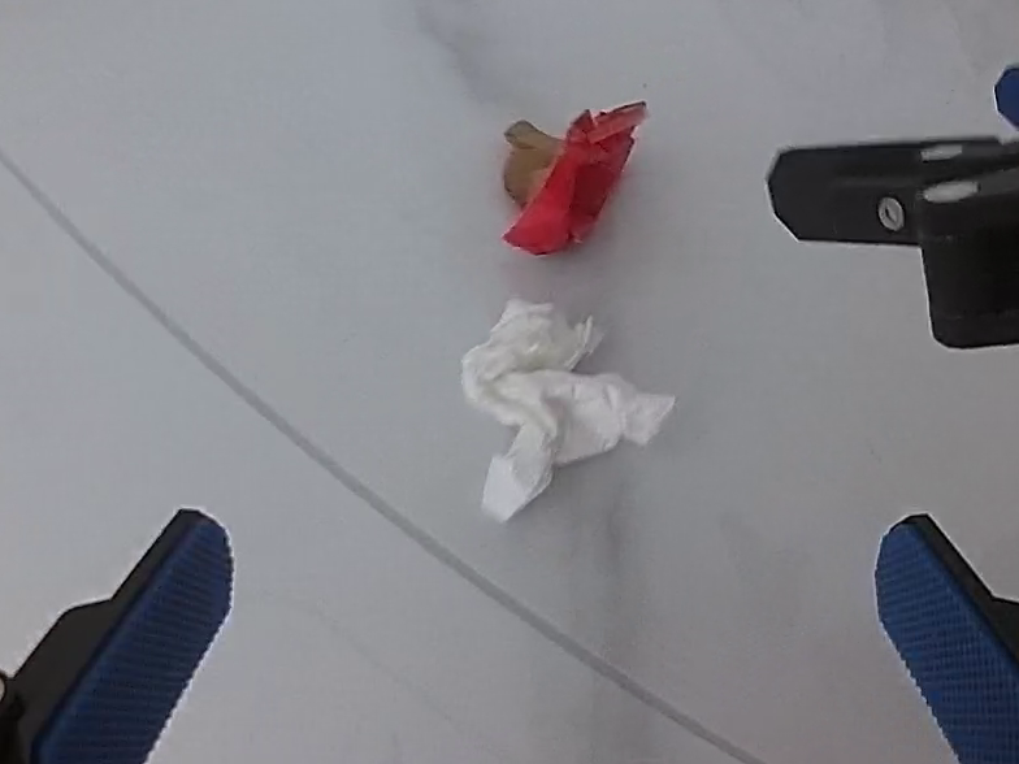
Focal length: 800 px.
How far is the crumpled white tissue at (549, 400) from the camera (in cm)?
29.9
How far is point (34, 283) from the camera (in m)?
0.317
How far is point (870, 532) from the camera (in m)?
0.287
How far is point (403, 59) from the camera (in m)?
0.427
